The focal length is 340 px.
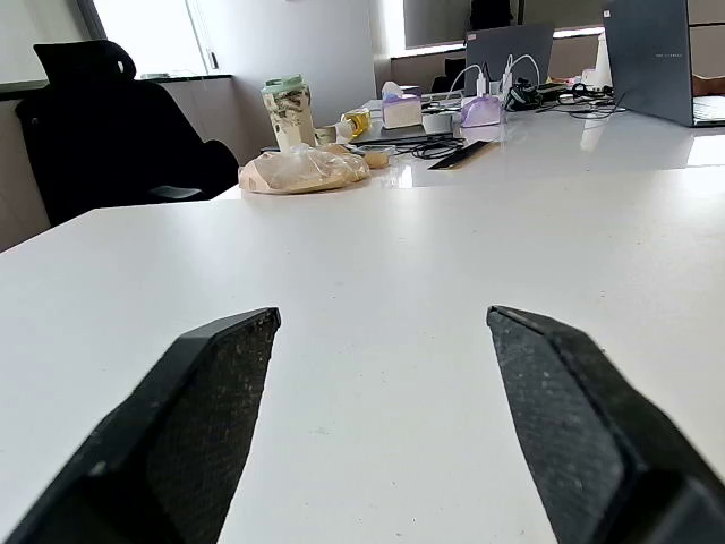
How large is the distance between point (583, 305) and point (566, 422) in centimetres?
20.8

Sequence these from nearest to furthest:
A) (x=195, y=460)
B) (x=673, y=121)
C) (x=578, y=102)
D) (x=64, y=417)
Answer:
(x=195, y=460) < (x=64, y=417) < (x=673, y=121) < (x=578, y=102)

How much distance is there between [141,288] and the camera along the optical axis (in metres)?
0.321

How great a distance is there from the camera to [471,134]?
0.786 m

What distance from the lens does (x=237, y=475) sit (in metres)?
0.076

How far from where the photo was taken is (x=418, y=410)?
0.177 metres

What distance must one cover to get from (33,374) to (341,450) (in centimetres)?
22.5

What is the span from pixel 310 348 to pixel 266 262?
152mm

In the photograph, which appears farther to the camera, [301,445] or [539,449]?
[301,445]

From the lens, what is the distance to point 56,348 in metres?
0.253

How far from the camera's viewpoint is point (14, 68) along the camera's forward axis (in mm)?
1033

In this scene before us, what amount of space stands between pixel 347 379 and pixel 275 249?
213 mm

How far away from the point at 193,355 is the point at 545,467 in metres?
0.073

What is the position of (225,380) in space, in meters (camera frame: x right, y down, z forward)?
(-0.031, 0.018, 0.072)

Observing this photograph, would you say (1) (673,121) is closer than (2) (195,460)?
No

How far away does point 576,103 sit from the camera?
957 millimetres

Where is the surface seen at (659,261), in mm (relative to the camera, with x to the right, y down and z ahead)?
(228, -26, 273)

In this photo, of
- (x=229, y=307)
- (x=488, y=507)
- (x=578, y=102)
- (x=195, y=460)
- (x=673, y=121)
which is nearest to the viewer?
(x=195, y=460)

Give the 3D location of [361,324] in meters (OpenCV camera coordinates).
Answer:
(-0.007, 0.022, 0.243)

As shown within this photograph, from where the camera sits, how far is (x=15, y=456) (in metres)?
0.176

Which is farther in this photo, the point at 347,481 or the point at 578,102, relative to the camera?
the point at 578,102

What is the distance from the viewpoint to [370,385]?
19.4 centimetres

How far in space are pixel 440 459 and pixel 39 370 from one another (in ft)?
0.892
